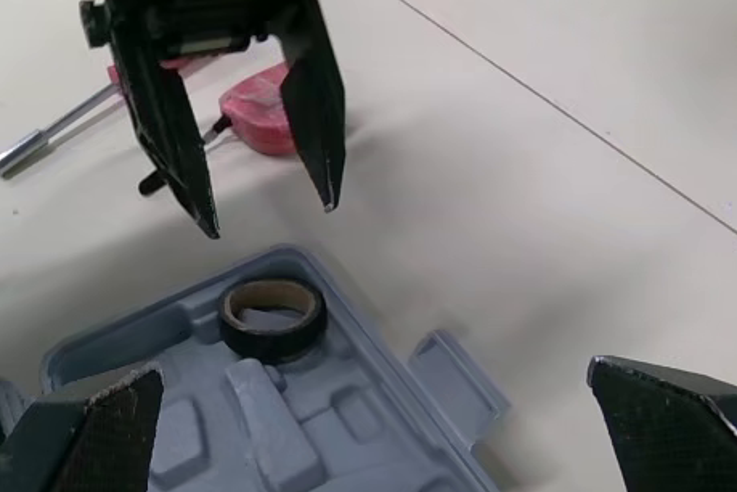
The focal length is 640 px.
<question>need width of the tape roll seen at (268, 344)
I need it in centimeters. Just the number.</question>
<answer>4.3</answer>
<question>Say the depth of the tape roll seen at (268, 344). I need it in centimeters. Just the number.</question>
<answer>24.7</answer>
